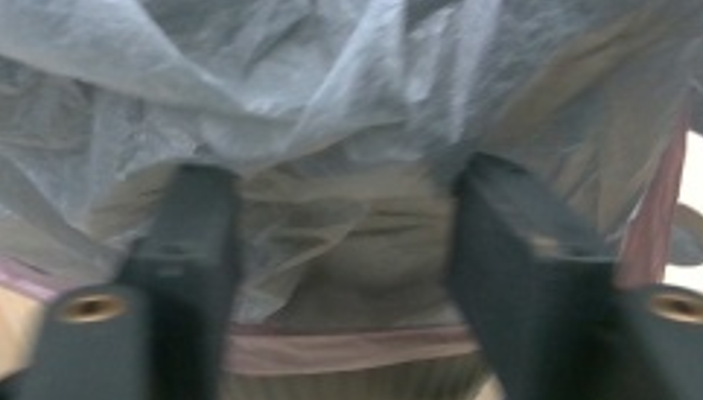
What is the distance between the camera and the spot at (x=526, y=59)?
[a] 17 cm
[b] 5 cm
[c] 2 cm
[d] 9 cm
Answer: d
Where along the depth axis is the spot at (x=374, y=235), counting from the camera?
[a] 20 cm
[b] 12 cm
[c] 34 cm
[d] 59 cm
Answer: b
Estimate how far from the lens the spot at (x=439, y=7) is.
[a] 9 cm
[b] 18 cm
[c] 38 cm
[d] 4 cm
Answer: a
How far away from the viewer does the spot at (x=406, y=334) sit?
[a] 30 cm
[b] 4 cm
[c] 16 cm
[d] 8 cm
Answer: c
